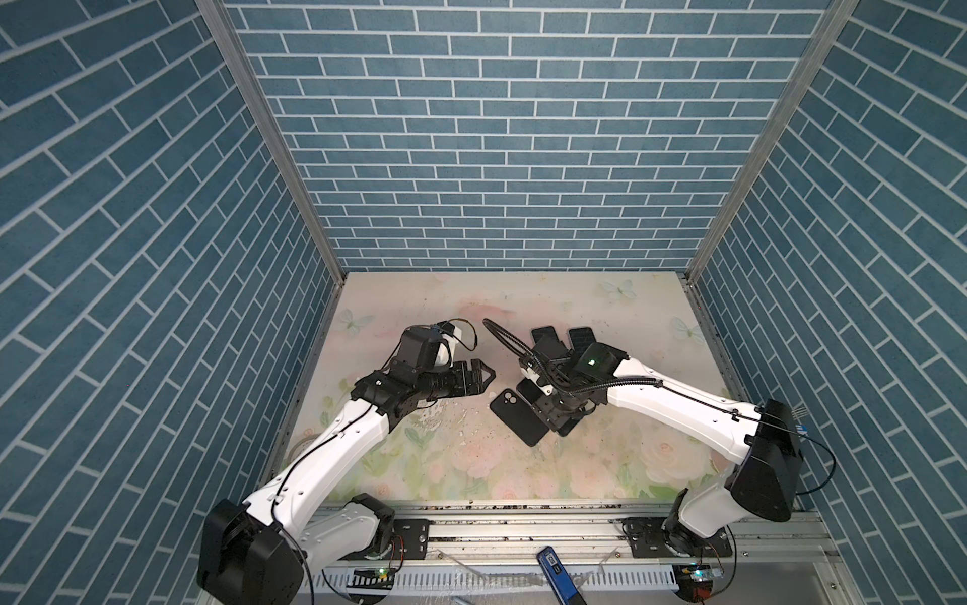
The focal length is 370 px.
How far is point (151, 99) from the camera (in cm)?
60.1
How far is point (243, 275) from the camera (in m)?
0.807
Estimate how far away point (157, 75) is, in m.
0.606
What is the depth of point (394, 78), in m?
0.818
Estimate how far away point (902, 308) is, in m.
0.615
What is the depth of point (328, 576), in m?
0.715
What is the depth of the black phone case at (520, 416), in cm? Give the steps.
Endpoints: (498, 395), (541, 438)
True span ≈ 15.1 cm
Span in pixels = sqrt((541 - 498)^2 + (438 - 395)^2) = 61 px
Distance from the camera = focal length * true span / span in pixels = 370 * 15.1 / 61 = 91.6 cm
